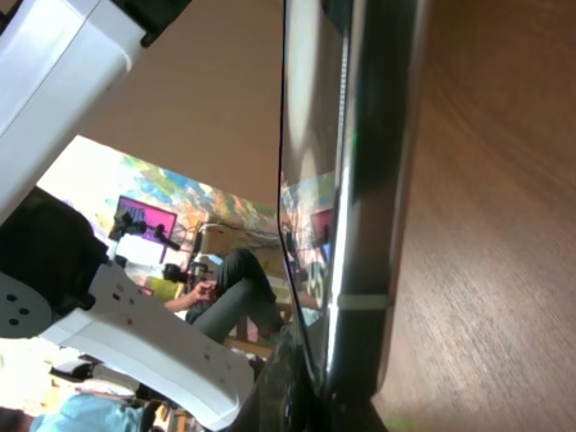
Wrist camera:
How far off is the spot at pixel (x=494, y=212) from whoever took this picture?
0.396 meters

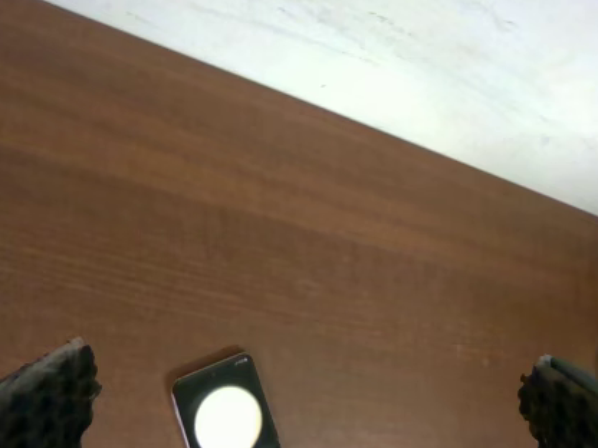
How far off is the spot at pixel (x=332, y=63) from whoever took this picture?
0.464 meters

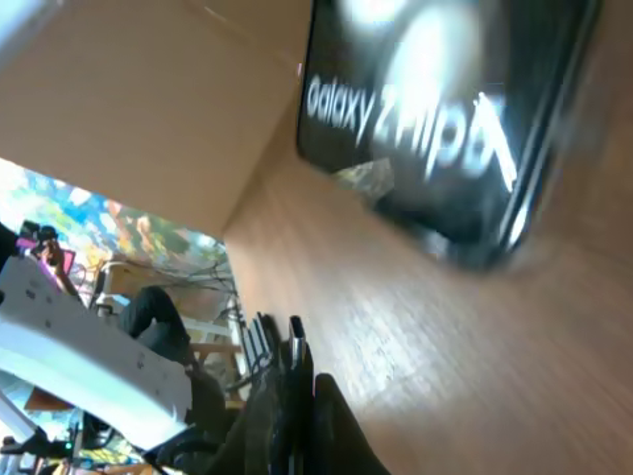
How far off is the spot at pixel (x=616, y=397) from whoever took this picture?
0.253 meters

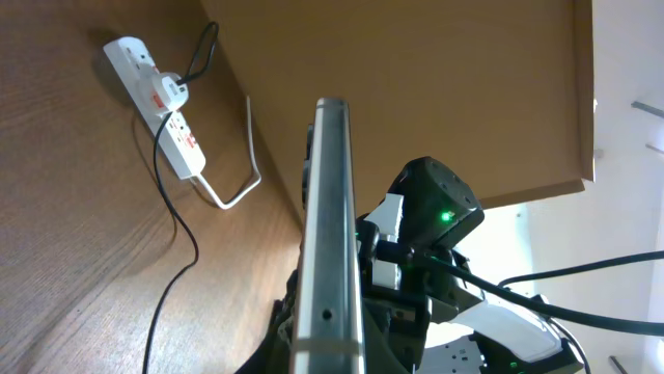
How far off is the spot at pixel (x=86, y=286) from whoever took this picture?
0.329 meters

